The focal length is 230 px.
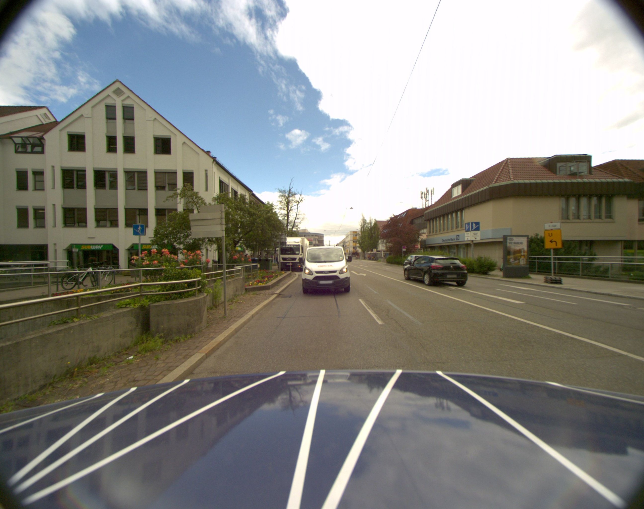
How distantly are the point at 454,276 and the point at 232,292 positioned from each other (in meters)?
8.38

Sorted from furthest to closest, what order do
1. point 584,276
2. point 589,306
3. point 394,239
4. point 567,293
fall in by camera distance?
point 394,239, point 584,276, point 567,293, point 589,306

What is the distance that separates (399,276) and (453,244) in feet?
56.1

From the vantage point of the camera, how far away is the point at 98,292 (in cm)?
945

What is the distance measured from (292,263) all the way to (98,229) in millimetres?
17354

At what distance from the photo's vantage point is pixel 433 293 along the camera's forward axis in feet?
29.7

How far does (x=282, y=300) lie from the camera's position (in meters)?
9.01

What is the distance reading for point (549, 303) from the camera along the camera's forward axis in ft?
24.6

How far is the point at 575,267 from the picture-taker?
15310 millimetres

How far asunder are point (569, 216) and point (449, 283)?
2207cm

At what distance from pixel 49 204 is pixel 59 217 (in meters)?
1.34

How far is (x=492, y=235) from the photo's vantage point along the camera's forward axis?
2198 cm

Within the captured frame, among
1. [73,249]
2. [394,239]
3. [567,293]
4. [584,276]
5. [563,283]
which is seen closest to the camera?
[567,293]

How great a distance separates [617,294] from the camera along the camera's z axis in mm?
8757

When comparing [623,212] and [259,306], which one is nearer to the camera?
[259,306]

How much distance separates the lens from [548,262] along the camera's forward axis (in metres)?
15.8

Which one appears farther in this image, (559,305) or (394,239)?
(394,239)

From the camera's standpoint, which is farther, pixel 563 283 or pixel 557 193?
pixel 557 193

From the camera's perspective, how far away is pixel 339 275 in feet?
30.5

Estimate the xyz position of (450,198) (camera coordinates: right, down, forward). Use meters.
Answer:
(17.51, -8.08, 31.10)

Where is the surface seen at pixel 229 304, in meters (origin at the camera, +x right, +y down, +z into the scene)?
(-3.07, 1.56, 7.42)

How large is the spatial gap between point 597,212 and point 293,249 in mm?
29332

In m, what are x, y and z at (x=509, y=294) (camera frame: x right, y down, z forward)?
(7.43, 1.51, 9.03)
